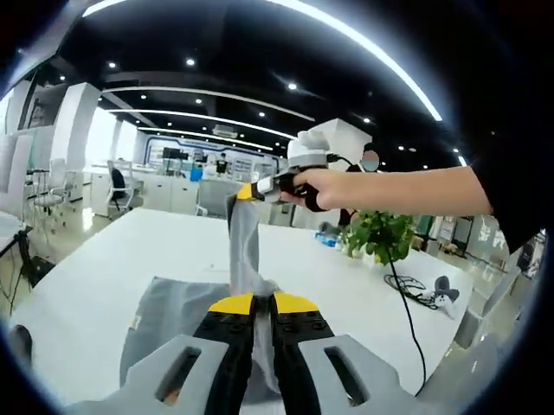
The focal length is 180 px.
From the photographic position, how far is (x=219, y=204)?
2.46m

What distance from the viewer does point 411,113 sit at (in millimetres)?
2258

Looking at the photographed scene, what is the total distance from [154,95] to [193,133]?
2.19m

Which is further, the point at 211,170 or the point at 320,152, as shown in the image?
the point at 211,170

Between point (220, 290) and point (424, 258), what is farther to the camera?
point (424, 258)

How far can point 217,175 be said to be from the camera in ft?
10.73

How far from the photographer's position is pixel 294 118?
4414 mm

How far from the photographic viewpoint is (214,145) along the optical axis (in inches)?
219.60

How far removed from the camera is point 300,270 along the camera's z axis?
66.2cm

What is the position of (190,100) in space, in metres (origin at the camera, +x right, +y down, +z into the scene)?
(-2.121, -2.892, 3.823)

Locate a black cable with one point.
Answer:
(407, 290)

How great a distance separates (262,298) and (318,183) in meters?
0.20

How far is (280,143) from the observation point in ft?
18.69

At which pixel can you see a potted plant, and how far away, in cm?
(381, 233), 71.1 cm

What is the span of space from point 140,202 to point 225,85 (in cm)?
271.2

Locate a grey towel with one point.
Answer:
(165, 316)

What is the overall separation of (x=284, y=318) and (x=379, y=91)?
11.034 feet

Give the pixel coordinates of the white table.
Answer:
(95, 268)

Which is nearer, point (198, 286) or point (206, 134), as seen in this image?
point (198, 286)

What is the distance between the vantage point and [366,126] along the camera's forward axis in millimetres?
3407

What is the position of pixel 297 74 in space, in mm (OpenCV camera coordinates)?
(433, -2254, 2393)
